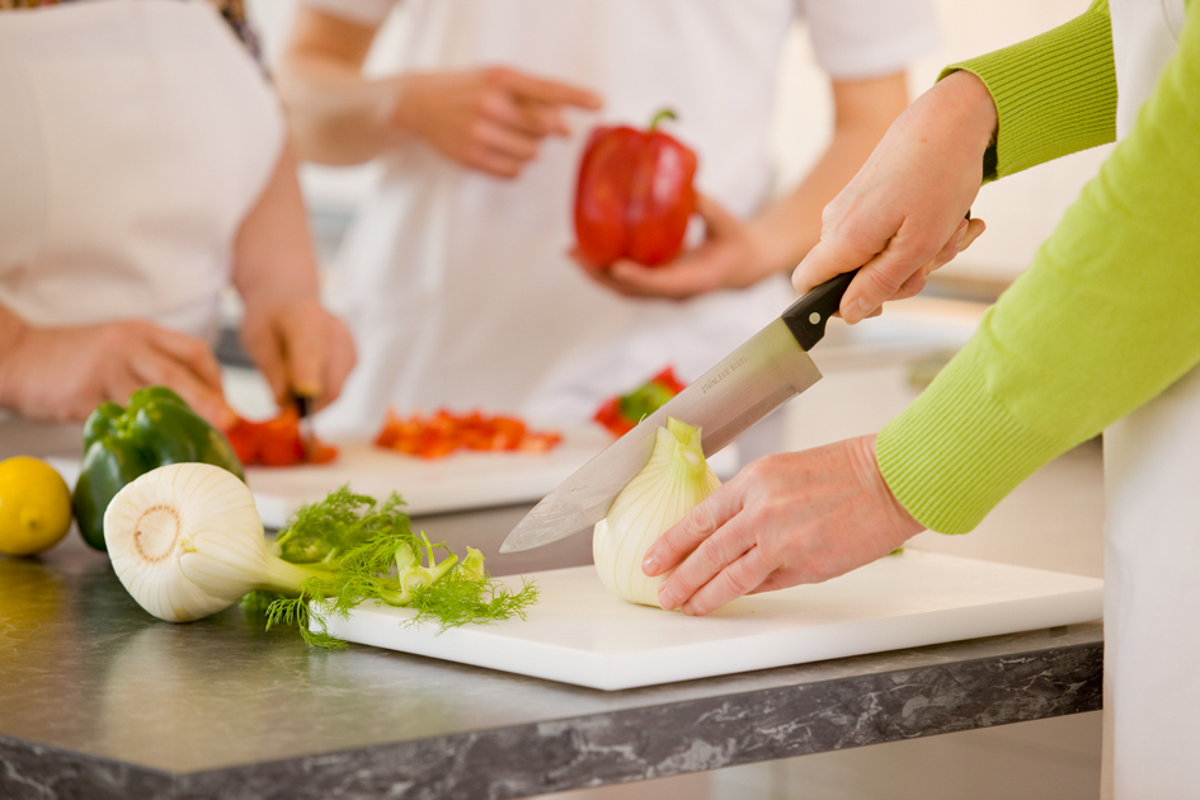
Prompt: How far into the scene is the green bell pepper at <140, 450>, counting from the camera? Answer in a sentence.
Response: From the viewpoint of this photo, the green bell pepper at <140, 450> is 110.0 cm away.

Prompt: Find the depth of the red bell pepper at <634, 194>. Answer in a sentence.
Response: The camera sees the red bell pepper at <634, 194> at a depth of 160.7 cm.

Prompt: Quick check: how far is the red bell pepper at <634, 194> from pixel <660, 277>? Answer in a sentence.
Response: Measured point to point, the red bell pepper at <634, 194> and pixel <660, 277> are 7.0 cm apart.

Prompt: Tell me the distance between the camera and pixel <470, 662>. Answer in a sentence.
Response: Pixel <470, 662> is at a depth of 92.6 cm.

